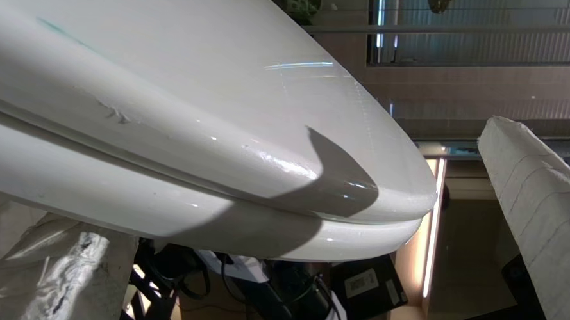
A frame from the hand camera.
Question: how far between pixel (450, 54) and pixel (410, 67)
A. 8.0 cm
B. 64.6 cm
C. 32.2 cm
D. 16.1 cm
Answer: D

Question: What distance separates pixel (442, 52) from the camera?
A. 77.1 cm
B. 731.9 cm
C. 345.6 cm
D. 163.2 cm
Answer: D

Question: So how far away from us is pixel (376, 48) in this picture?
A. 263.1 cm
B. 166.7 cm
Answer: B

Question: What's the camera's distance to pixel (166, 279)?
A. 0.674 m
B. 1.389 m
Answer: A

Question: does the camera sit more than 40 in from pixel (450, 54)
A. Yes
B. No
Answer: A

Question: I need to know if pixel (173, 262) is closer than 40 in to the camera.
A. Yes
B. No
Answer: A

